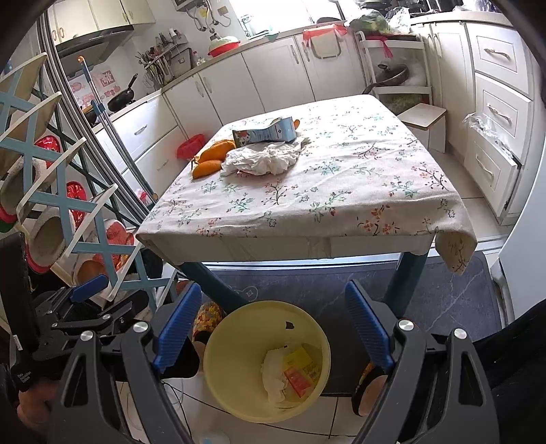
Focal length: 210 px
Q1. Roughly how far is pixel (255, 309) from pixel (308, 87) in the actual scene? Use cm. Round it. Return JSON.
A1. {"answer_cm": 137}

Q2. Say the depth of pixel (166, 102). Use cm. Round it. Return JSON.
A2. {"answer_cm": 134}

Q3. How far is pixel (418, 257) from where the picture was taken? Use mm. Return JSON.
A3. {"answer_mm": 256}

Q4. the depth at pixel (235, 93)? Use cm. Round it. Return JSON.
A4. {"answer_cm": 128}

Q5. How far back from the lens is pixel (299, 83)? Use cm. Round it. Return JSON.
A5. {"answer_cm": 114}

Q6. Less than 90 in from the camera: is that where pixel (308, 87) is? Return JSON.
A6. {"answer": true}

